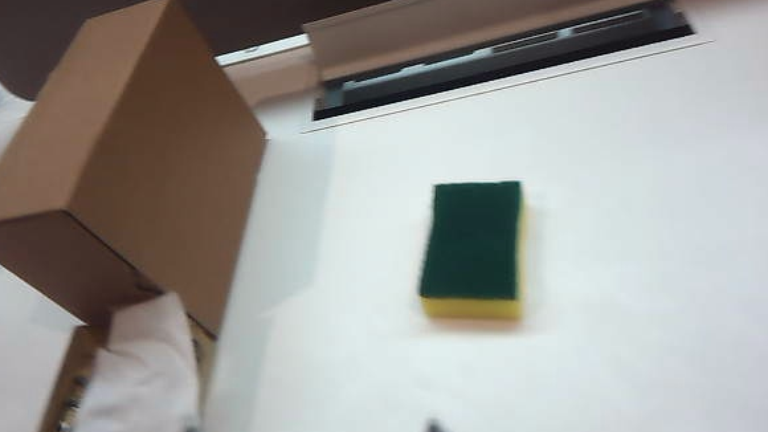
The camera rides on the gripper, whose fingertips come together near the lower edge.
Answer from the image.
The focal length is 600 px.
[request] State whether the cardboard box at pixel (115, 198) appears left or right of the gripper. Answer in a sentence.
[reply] The cardboard box at pixel (115, 198) is positioned to the gripper's left.
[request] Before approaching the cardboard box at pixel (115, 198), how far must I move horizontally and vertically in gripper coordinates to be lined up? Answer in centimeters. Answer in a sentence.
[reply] Aligning the claw with the cardboard box at pixel (115, 198) in the gripper's frame takes 16.9 centimeters to the left and 13.0 centimeters down.
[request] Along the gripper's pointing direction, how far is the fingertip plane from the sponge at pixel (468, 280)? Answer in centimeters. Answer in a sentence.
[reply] The forward offset of the sponge at pixel (468, 280) from the gripper's fingertips along the gripper's axis is 26.6 centimeters.
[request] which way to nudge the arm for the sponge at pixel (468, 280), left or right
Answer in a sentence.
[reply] To grasp the sponge at pixel (468, 280), the jaws have to slide right.
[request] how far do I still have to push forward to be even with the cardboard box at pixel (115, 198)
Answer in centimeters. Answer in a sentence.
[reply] The along-axis distance from the fingertips to the cardboard box at pixel (115, 198) works out to 27.7 centimeters.
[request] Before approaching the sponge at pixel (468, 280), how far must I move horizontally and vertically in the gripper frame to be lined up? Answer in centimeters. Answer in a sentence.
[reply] The sideways and vertical offset from the gripper's axis to the sponge at pixel (468, 280) is 6.9 centimeters to the right and 18.8 centimeters down.
